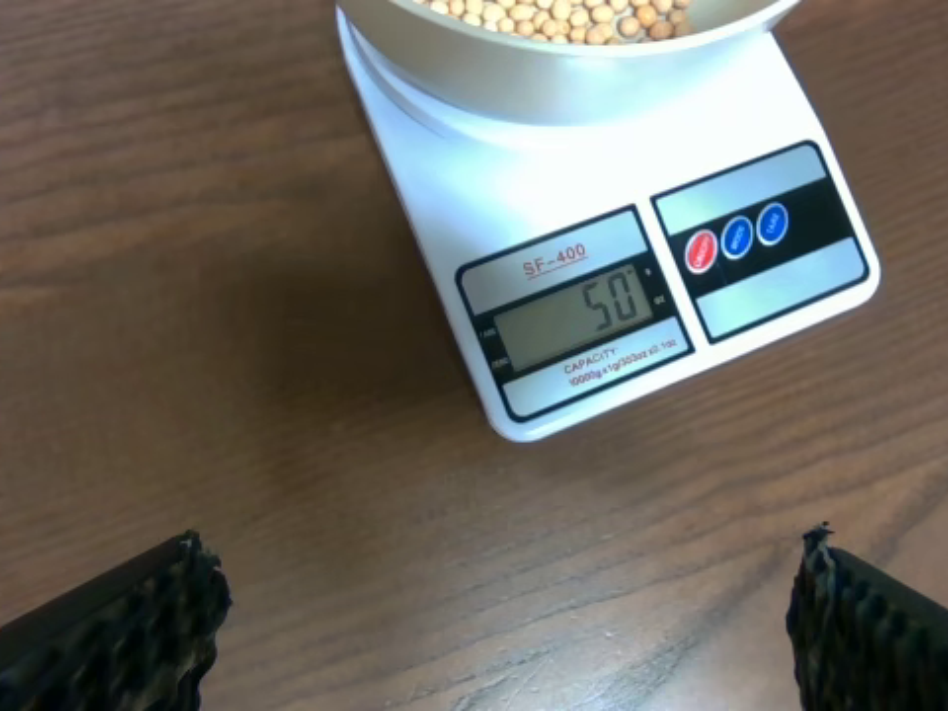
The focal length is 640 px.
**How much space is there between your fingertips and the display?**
Something like 13.5 cm.

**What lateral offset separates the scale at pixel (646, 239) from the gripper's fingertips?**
My estimate is 4.6 cm to the right.

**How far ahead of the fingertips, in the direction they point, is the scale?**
I'd say 14.5 cm.

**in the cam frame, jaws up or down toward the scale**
Up, toward the scale.

